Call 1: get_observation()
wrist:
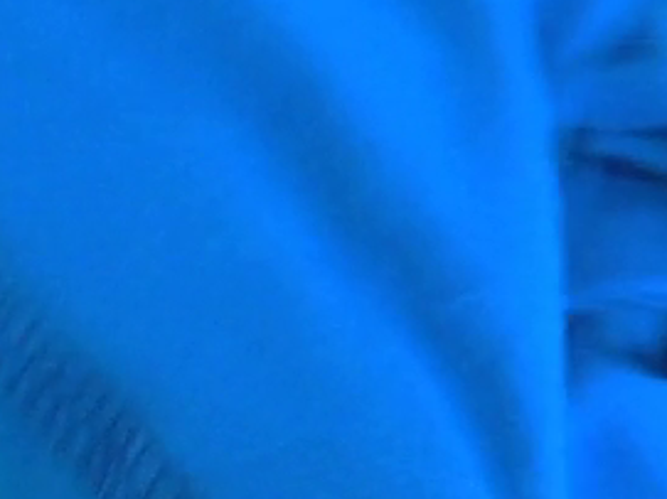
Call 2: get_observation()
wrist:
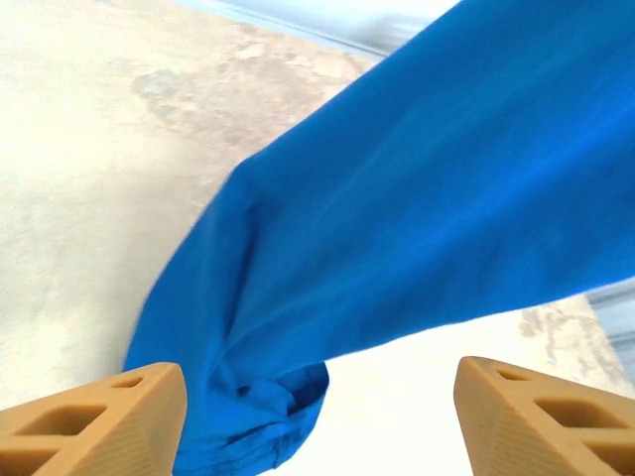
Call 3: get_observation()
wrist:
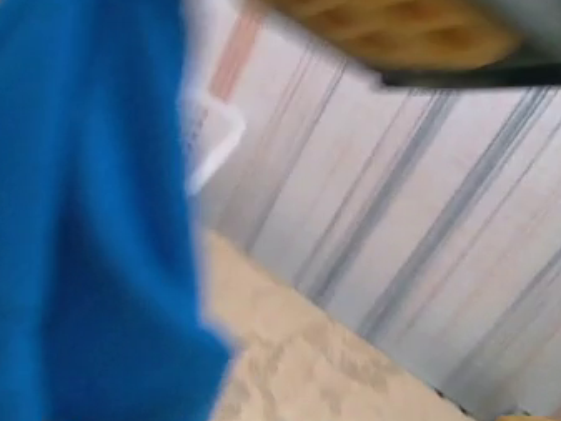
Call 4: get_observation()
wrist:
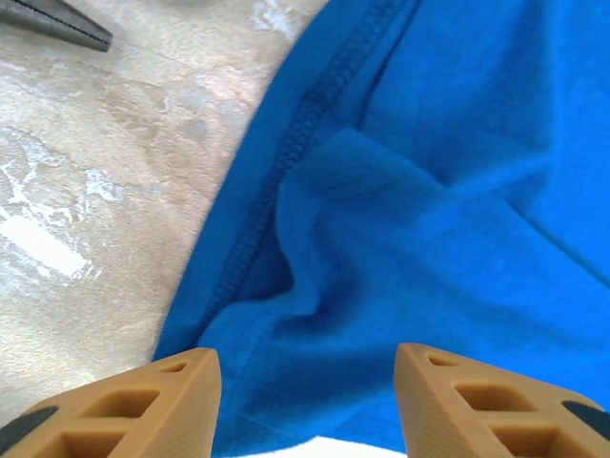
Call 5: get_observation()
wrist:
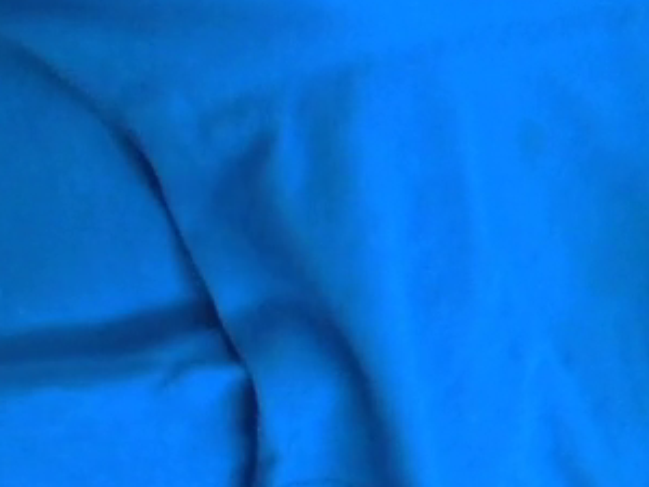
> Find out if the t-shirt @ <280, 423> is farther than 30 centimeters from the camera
no
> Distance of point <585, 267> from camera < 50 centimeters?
yes
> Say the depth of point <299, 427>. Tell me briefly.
Approximately 17 centimeters.
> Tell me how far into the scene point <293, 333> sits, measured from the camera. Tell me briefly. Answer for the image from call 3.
65 centimeters, roughly.
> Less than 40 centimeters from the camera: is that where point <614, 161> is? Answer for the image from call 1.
yes
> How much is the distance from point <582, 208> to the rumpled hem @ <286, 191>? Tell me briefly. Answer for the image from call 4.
Looks like 12 centimeters.
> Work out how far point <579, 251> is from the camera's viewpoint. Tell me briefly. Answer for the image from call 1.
I'd say 21 centimeters.
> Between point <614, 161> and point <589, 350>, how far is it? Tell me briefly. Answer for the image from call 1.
They're about 4 centimeters apart.
